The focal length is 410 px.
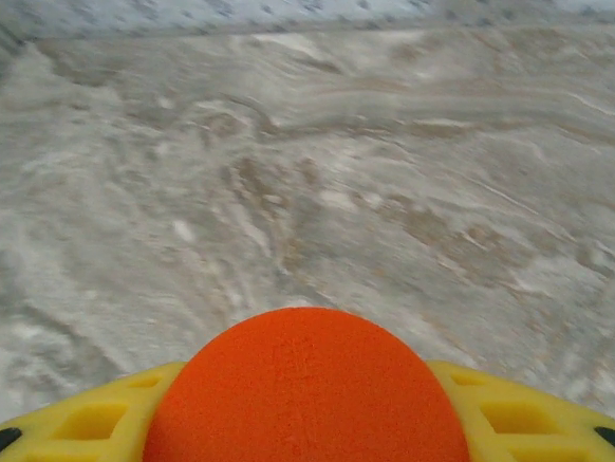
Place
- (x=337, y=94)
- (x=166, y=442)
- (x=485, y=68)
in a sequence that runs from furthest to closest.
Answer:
(x=337, y=94)
(x=485, y=68)
(x=166, y=442)

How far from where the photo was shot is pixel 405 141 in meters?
0.37

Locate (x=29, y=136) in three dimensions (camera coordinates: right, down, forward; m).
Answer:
(-0.376, -0.127, 0.545)

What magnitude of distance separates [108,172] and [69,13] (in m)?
0.30

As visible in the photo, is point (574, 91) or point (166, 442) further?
point (574, 91)

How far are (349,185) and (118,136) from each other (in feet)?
0.98

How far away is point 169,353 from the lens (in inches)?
14.12

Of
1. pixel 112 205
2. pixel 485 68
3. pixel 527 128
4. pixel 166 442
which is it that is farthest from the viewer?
pixel 112 205

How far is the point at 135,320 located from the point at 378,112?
301mm

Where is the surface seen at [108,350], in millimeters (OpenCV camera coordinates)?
(-185, 111, 379)

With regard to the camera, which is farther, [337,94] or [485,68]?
[337,94]

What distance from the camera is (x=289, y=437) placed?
0.202ft

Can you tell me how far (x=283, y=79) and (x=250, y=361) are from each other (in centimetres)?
41.6

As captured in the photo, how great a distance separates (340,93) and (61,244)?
343 mm

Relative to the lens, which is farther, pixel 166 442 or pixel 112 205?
pixel 112 205

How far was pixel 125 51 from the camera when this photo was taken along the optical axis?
55.4cm

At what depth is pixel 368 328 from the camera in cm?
7.5

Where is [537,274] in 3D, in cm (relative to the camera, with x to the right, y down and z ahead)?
(16.4, 3.1, 29.6)

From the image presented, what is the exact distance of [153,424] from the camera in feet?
0.22

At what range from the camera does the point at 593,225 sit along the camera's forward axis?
0.975 ft

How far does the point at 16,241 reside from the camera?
473 millimetres

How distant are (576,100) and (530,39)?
77 mm

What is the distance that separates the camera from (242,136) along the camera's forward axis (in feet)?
1.41
